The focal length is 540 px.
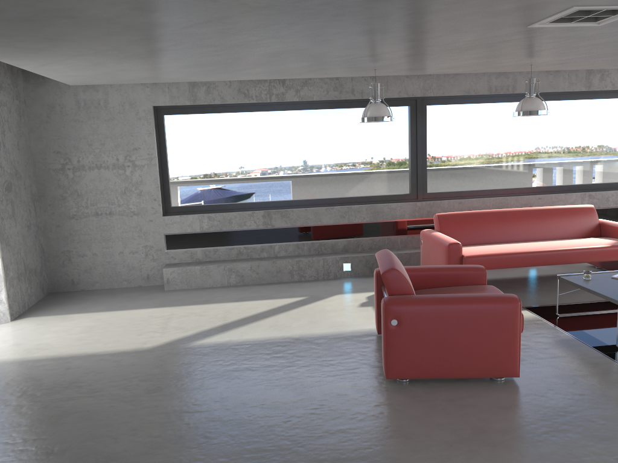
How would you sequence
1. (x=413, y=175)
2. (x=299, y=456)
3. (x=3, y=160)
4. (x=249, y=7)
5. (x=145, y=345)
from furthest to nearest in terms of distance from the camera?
(x=413, y=175)
(x=3, y=160)
(x=145, y=345)
(x=299, y=456)
(x=249, y=7)

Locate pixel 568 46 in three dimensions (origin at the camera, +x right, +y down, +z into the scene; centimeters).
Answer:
(236, -168, 486)

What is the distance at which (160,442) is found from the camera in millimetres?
3470

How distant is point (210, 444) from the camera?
135 inches

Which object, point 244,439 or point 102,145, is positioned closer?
point 244,439

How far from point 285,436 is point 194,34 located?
2752 mm

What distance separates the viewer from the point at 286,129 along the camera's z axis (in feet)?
24.7

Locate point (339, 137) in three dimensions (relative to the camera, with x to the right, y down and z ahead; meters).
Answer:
(0.44, -1.35, 7.64)

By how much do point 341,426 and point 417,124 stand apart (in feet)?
16.9

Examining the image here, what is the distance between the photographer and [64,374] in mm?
4610

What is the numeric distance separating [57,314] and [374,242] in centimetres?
428

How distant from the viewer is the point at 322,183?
25.3ft

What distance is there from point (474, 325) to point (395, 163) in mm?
4132

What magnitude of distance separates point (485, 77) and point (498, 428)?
553 cm

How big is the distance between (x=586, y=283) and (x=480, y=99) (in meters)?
3.52

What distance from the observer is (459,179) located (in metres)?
7.94

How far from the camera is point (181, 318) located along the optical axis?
6.02 meters

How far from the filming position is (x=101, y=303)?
6733mm

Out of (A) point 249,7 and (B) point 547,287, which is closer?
(A) point 249,7

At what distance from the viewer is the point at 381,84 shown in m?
7.44

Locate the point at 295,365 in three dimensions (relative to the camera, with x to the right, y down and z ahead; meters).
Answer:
(-0.12, 1.15, 4.60)

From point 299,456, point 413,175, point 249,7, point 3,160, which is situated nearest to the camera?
point 249,7

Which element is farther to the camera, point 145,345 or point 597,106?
point 597,106
